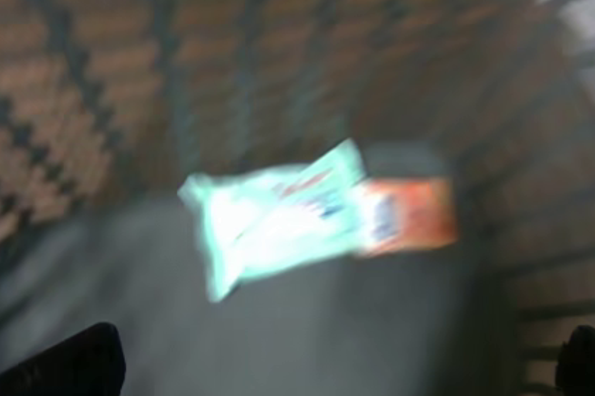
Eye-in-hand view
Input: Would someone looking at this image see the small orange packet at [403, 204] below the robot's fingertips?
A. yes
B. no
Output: B
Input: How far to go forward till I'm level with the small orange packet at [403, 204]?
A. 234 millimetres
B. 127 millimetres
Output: A
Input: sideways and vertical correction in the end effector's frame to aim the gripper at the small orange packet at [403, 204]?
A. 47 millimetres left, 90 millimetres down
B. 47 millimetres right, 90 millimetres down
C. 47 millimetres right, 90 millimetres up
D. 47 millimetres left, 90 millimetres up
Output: B
